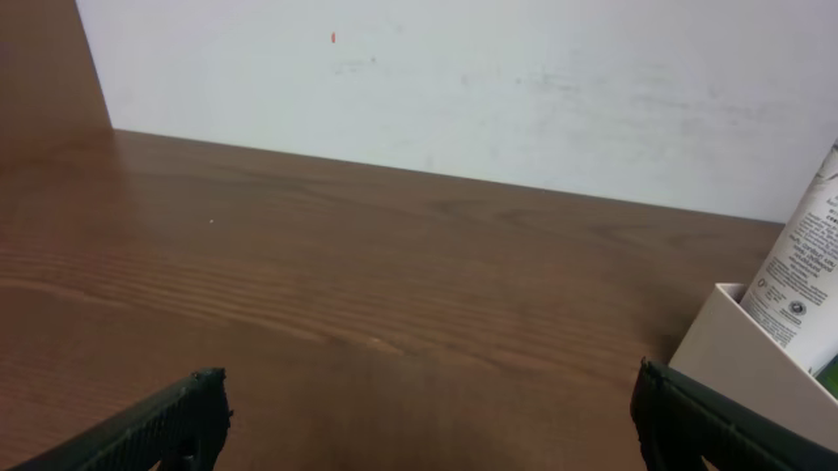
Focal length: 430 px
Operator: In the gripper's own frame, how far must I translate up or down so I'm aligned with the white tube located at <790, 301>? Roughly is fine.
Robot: You'd move 6 cm down.
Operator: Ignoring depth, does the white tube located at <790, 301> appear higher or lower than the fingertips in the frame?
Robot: In the frame, the white tube located at <790, 301> appears higher than the fingertips.
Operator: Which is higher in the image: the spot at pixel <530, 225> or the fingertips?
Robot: The spot at pixel <530, 225> is higher in the image.
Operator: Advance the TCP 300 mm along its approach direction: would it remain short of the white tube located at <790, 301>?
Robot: No
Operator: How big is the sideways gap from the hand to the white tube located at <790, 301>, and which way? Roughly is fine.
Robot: Approximately 21 cm right.
